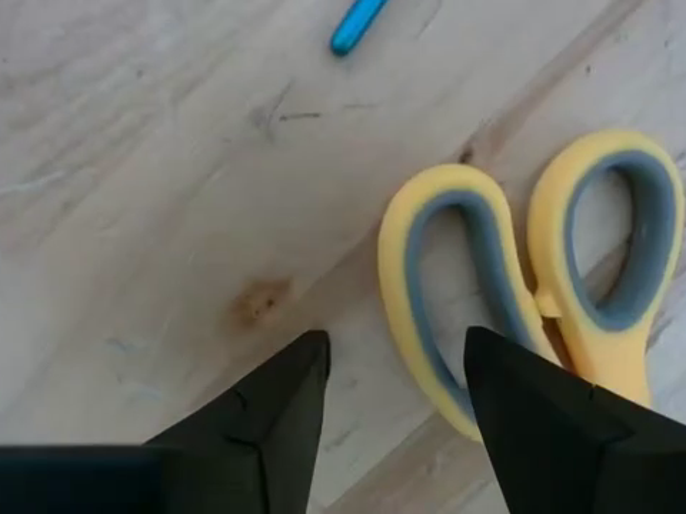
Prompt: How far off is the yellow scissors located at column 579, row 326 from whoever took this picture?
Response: 107 mm

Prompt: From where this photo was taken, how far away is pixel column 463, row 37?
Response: 95 mm

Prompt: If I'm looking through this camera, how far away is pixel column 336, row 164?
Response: 99 mm

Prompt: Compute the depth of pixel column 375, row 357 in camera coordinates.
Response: 112 mm

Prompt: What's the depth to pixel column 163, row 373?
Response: 107 mm

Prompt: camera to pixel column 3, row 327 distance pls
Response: 100 mm

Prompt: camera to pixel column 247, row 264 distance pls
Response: 102 mm

